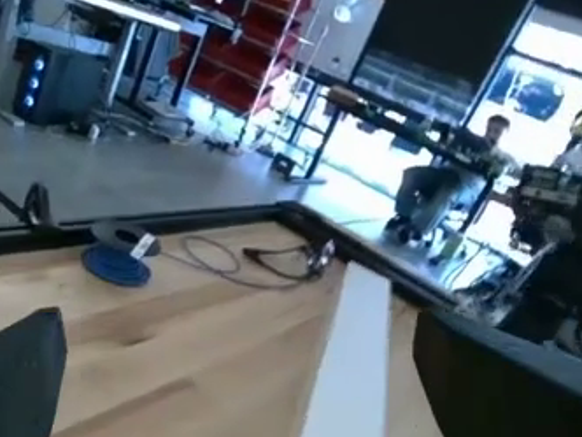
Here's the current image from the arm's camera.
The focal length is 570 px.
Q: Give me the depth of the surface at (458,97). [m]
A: 3.567 m
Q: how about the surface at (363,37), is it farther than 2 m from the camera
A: yes
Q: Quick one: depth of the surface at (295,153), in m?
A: 3.805 m
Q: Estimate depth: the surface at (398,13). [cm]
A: 358.4 cm
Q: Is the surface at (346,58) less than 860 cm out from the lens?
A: yes
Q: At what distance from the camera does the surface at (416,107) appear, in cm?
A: 361.6 cm
